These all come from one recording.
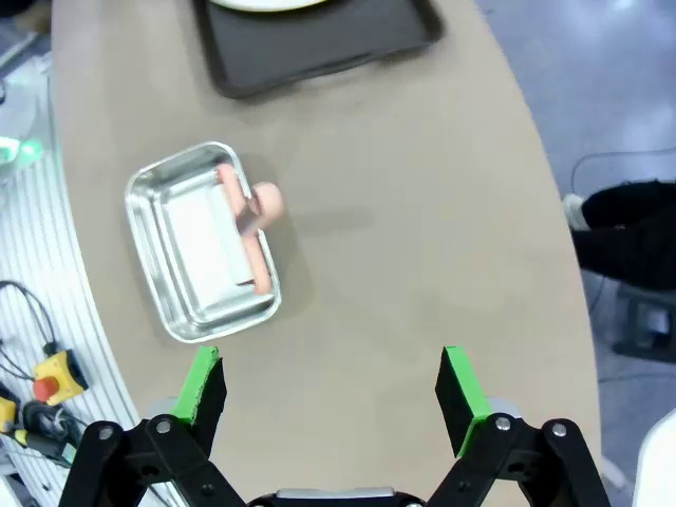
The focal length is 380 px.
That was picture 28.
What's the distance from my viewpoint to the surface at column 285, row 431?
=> 42.0 centimeters.
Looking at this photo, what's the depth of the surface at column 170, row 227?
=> 41.0 centimeters.
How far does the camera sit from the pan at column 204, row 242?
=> 41.3 centimeters.
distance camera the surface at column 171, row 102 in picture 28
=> 40.9 centimeters.
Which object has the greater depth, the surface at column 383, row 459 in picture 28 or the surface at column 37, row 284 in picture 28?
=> The surface at column 37, row 284 in picture 28.
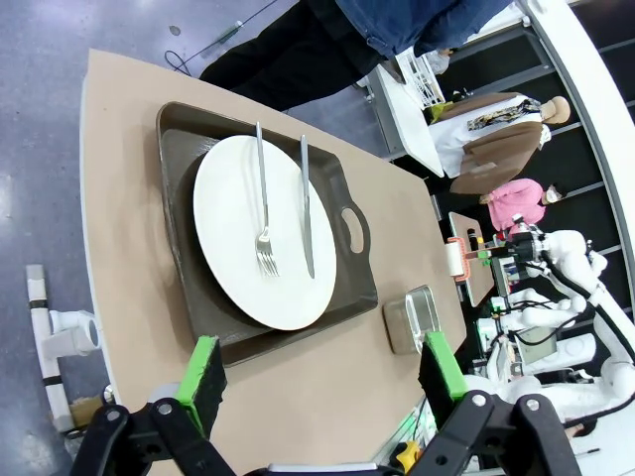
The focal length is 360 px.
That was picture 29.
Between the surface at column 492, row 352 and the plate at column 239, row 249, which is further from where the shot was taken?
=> The surface at column 492, row 352.
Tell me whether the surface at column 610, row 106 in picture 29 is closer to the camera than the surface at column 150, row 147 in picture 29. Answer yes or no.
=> No.
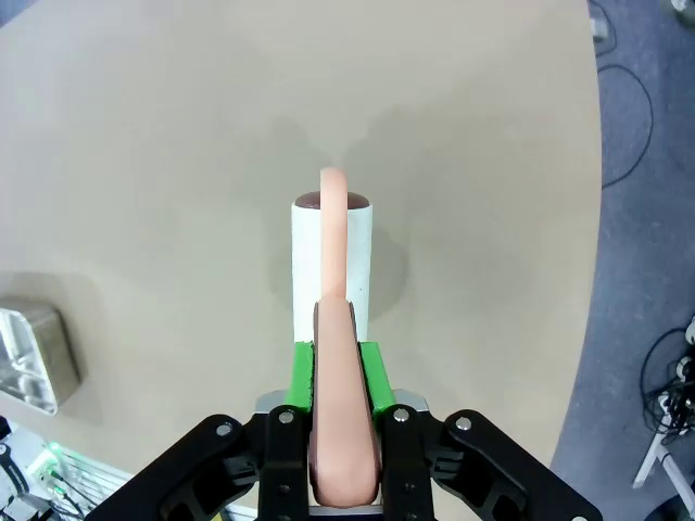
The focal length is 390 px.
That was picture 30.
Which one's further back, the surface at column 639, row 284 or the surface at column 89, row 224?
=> The surface at column 639, row 284.
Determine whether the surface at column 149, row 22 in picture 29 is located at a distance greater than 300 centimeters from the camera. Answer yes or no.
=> No.
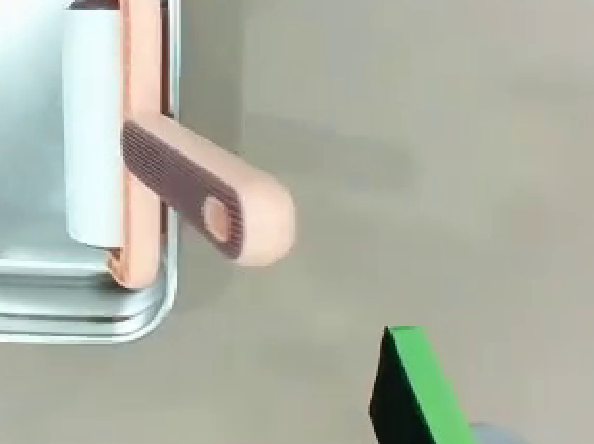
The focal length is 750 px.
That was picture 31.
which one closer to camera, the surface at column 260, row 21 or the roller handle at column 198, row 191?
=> The roller handle at column 198, row 191.
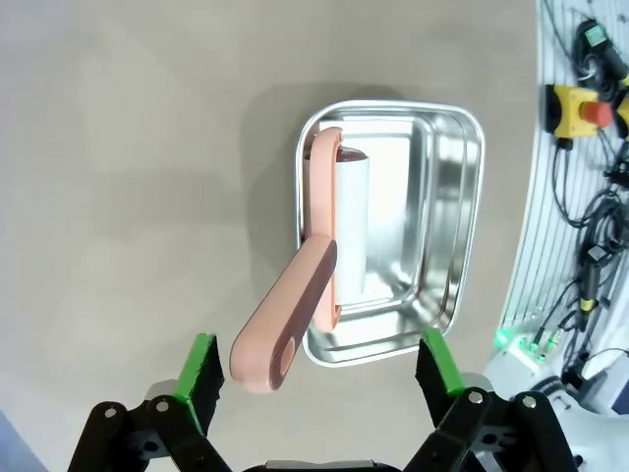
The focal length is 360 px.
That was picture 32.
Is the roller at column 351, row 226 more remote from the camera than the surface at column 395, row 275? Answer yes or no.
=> No.
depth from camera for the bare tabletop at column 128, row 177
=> 22.2 centimeters.
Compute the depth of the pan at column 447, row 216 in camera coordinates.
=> 26.6 centimeters.
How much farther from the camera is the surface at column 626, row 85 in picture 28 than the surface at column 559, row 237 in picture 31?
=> 90.9 centimeters.
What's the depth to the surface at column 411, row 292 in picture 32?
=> 30.9 centimeters.
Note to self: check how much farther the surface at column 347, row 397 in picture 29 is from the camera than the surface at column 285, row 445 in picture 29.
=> 12.9 centimeters.
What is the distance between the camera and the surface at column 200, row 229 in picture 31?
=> 21.3 centimeters.
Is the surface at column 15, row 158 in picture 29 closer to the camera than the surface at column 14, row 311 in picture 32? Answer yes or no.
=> No.
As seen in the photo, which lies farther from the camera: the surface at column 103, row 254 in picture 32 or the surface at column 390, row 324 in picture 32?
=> The surface at column 390, row 324 in picture 32.
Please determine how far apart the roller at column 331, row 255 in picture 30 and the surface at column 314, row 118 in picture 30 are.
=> 14.2 centimeters.
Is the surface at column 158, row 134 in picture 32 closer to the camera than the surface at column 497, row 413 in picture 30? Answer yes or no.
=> Yes.
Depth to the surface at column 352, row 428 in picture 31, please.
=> 40.6 centimeters.
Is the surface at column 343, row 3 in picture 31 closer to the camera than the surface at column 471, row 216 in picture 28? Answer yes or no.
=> Yes.
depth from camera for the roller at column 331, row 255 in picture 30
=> 16.5 centimeters.
